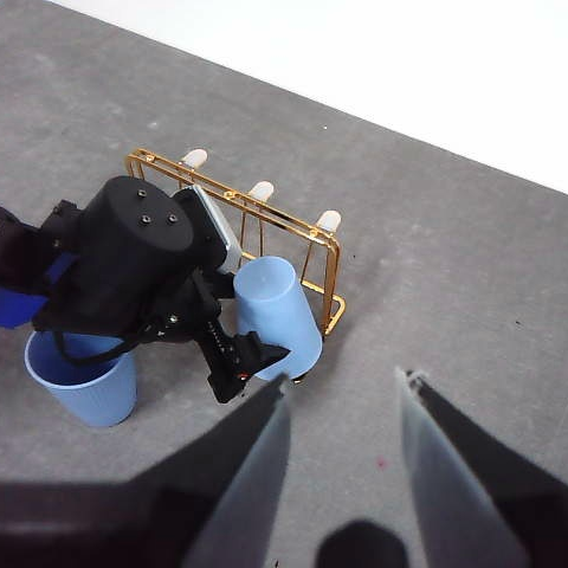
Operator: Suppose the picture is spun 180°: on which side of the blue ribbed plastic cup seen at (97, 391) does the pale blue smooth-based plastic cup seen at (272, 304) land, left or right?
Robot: left
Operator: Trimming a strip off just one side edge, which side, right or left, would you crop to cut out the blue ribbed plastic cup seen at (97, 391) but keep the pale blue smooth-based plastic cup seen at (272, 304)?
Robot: left
